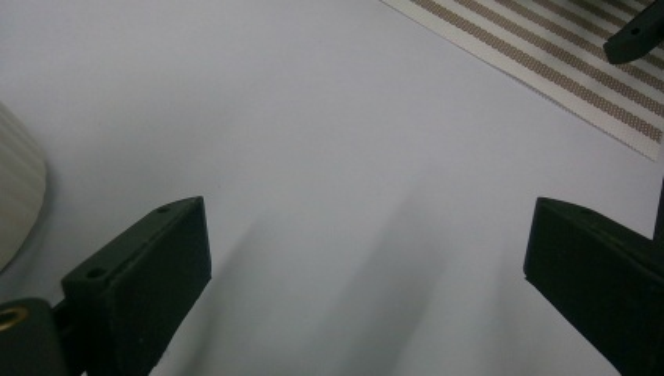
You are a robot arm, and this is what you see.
| depth at the point at (141, 71) (metres) | 0.15 |
| estimated depth of the point at (140, 169) (metres) | 0.13 |
| the point at (500, 188) distance from viewpoint (metres) | 0.15 |
| closer: the point at (462, 35) or the point at (412, 326) | point at (412, 326) |
| estimated 3D distance, the point at (462, 35) to the point at (141, 71) (metres) | 0.17 |
| distance from camera to the point at (262, 287) (metres) | 0.11 |
| the point at (248, 108) depth value (metres) | 0.15 |
